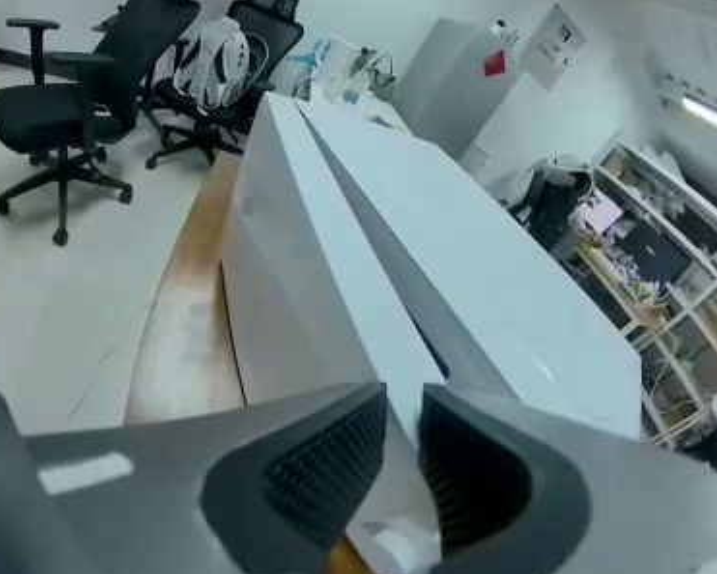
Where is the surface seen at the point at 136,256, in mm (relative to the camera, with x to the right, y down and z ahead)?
(-754, -74, 885)

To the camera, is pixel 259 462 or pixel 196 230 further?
pixel 196 230

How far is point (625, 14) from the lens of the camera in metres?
1.256

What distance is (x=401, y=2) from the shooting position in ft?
4.565

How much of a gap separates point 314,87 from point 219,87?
15.75 inches

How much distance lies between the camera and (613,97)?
1.865 meters

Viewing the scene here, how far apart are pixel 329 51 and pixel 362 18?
0.937 m

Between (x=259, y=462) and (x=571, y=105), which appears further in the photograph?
(x=571, y=105)

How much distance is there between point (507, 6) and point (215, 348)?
2739 millimetres

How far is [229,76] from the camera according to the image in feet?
3.225

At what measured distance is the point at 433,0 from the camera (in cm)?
138.1

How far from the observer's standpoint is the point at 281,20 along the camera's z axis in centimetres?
117.5

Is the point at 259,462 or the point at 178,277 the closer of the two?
the point at 259,462

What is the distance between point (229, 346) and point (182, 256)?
0.420 ft

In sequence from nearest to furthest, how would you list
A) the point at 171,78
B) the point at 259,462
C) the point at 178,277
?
the point at 259,462 < the point at 178,277 < the point at 171,78

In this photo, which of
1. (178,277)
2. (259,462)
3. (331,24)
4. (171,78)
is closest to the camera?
(259,462)

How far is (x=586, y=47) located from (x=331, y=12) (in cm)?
232.4

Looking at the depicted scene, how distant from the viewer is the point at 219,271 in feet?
1.130

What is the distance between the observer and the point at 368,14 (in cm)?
144.1

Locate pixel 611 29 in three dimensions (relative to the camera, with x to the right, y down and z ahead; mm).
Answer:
(2337, -2330, 1397)

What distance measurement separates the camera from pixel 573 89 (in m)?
1.852

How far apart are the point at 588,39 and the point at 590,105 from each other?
2.201 ft

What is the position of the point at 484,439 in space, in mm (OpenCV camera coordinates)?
(33, 44, 74)
